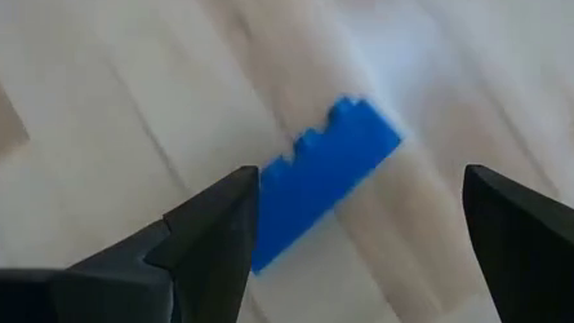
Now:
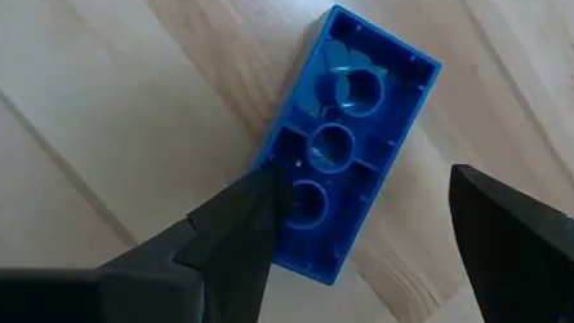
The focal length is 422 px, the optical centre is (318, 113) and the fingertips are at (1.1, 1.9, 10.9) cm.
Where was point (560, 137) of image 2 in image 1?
[559, 177]
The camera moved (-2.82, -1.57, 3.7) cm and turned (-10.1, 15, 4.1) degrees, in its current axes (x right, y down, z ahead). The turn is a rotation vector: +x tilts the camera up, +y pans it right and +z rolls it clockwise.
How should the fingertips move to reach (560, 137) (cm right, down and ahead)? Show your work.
Same point in image 1: (559, 177)
Lens distortion: small
Corrected for the turn = (559, 177) rotated by (10.1, -15, -4.1) degrees = (429, 87)
Shift in x = 429 − 560 = -131 px
Pixels from centre = 429 − 318 = 111 px
Depth = (focal length × move right − pixels from centre × move ahead) / shift = (422 × (-2.82) − 111 × 3.7) / (-131) = (-1190.04 − 410.7) / (-131) = -1600.74 / (-131) = 12.2 cm
Right of the camera = (x − centre x) × depth / focal length = (560 − 318) × 12.2 / 422 = 7.0 cm
Down from the camera = (y − centre y) × depth / focal length = (137 − 113) × 12.2 / 422 = 0.7 cm
Offset = (right, down, depth) − fingertips = (7.0, 0.7, 12.2) − (1.1, 1.9, 10.9) = (5.9, -1.2, 1.3) cm
Would the fingertips close on that exact spot? no
